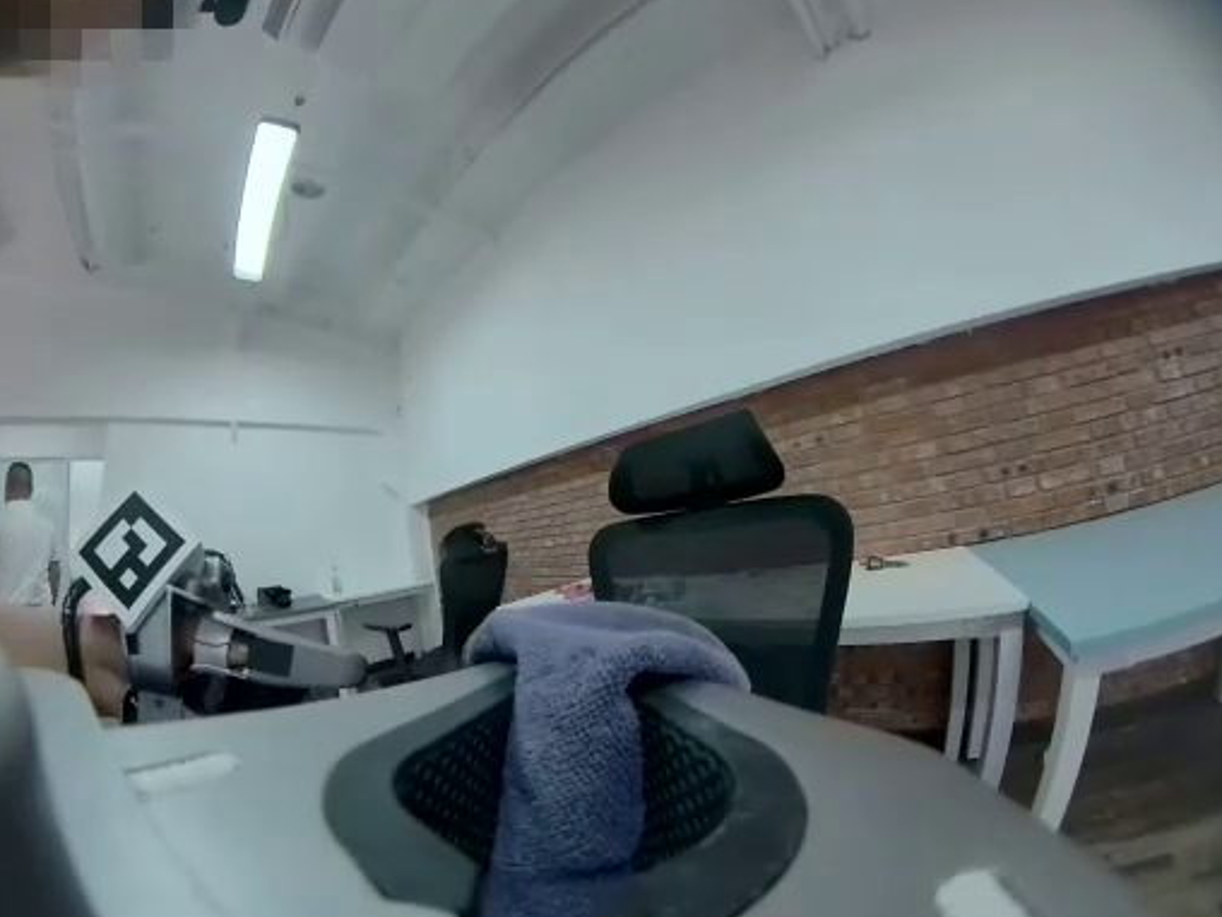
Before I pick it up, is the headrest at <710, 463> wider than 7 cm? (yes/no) Yes
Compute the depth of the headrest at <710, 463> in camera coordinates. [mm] I'd estimate 629 mm.
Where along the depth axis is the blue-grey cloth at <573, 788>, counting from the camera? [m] Estimated at 0.082 m.
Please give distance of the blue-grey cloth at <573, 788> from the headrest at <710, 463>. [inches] Roughly 24.1 in.
